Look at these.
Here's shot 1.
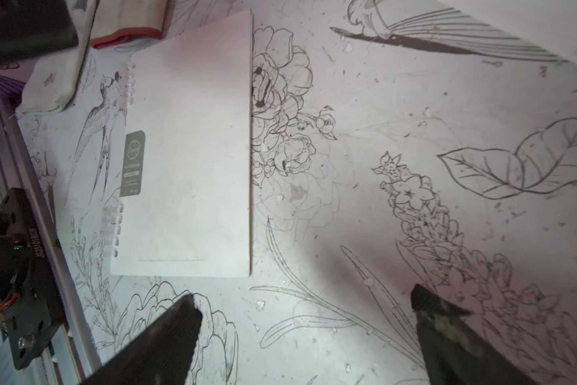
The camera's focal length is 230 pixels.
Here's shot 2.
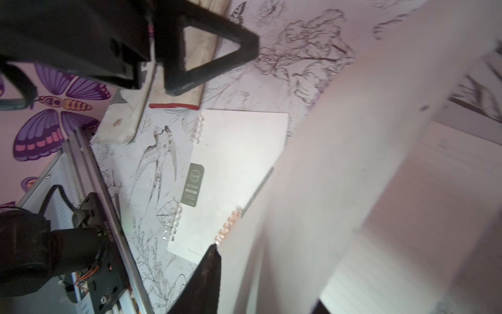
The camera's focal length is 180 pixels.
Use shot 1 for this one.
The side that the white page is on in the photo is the left.
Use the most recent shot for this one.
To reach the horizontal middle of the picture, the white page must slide left.
